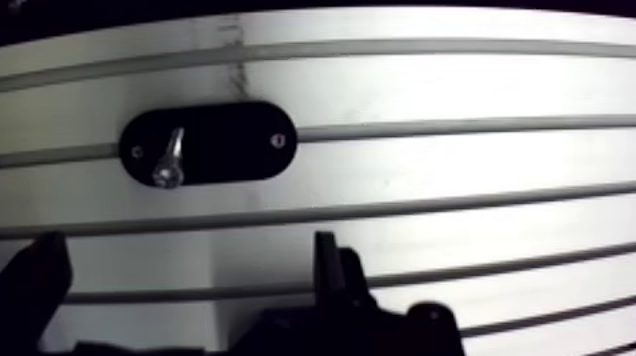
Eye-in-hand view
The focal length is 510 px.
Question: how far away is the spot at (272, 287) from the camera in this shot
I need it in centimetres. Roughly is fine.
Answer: 33 cm

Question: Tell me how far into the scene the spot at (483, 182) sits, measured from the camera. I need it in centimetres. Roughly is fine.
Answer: 32 cm

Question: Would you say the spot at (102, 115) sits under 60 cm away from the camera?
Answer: Yes

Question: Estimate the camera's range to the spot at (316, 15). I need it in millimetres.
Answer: 285 mm

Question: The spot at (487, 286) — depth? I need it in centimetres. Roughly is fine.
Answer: 34 cm

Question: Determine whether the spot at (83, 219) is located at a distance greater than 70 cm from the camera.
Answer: No

